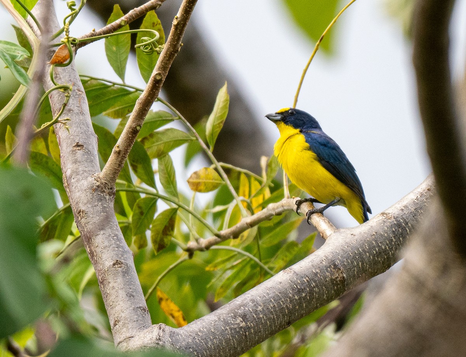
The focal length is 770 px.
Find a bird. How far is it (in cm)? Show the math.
Pixel: (317, 165)
Endpoints: (276, 112), (362, 222)
Apparent size = √((362 − 276)² + (222 − 112)²) = 140 px
Physical size ≈ 9.4 cm
Depth = focal length × physical size / apparent size = 770 × 9.4 / 140 = 51.7 cm
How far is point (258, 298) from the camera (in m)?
0.29
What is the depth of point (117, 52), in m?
0.37
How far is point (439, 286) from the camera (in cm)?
22.0
